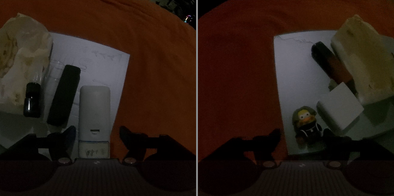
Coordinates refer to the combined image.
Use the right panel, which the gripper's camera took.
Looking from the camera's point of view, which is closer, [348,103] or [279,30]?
[348,103]

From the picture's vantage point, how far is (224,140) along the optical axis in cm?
20.3

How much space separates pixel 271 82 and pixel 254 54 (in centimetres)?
8.6

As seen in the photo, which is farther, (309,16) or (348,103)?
(309,16)

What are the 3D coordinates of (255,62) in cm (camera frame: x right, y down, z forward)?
(-9.1, -8.0, 23.0)

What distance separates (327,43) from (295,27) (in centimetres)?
10.2

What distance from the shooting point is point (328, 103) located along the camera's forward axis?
0.531ft

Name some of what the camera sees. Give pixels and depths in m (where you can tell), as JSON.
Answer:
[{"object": "duck figurine", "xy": [305, 120]}, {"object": "white paper sheet", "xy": [297, 72]}, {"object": "cream tissue pack", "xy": [368, 57]}, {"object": "white box", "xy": [339, 110], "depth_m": 0.158}, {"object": "dark tube", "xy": [330, 63], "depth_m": 0.179}]

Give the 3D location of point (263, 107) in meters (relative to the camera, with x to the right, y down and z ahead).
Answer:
(-0.062, 0.018, 0.212)

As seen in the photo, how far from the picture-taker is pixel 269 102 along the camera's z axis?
0.212 meters

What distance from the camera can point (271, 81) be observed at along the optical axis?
0.219 m

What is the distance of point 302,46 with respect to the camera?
20.9cm

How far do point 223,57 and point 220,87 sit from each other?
86mm

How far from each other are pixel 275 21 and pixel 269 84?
18.4 cm

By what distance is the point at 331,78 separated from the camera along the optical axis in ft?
0.625

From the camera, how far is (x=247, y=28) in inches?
9.91

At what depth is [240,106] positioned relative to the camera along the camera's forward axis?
0.215m
